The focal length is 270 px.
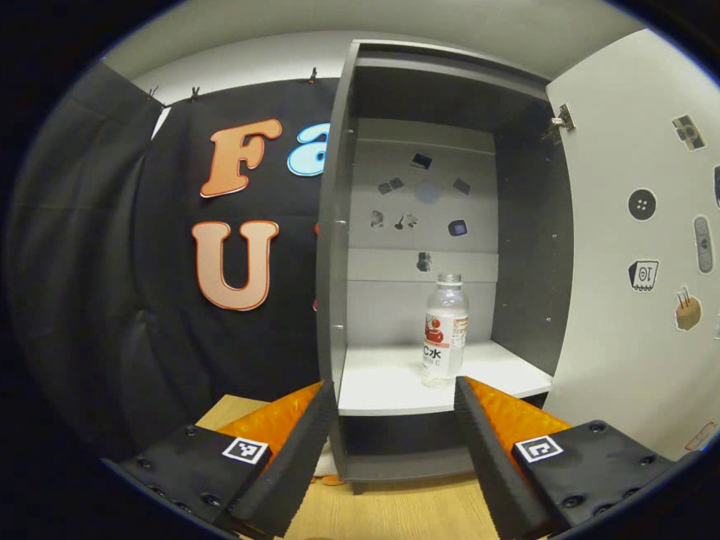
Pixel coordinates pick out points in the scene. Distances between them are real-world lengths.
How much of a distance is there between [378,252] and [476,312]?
284 millimetres

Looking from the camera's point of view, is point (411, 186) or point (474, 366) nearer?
point (474, 366)

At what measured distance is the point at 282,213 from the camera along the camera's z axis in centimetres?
75.7

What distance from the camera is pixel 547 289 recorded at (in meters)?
0.37

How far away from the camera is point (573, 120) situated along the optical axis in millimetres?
244

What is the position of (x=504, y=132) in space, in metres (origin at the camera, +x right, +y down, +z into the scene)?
(0.350, -0.395, 0.498)

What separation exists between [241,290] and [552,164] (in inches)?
34.44

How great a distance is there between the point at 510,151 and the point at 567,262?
1.157 ft

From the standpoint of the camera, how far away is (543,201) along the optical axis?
0.38 m

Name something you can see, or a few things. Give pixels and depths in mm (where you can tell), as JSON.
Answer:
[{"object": "white shelf", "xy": [382, 387], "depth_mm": 361}, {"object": "clear bottle", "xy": [443, 331]}, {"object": "grey cabinet", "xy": [333, 237], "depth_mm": 297}]

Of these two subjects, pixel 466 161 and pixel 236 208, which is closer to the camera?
pixel 466 161

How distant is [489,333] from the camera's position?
570mm

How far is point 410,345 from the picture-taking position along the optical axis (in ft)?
1.82

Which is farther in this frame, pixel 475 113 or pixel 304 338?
pixel 304 338

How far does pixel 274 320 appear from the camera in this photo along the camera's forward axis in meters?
0.77

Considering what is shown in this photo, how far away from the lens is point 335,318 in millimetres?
327

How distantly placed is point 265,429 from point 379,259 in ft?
1.61

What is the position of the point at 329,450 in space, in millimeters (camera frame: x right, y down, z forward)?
(-75, 406, 401)
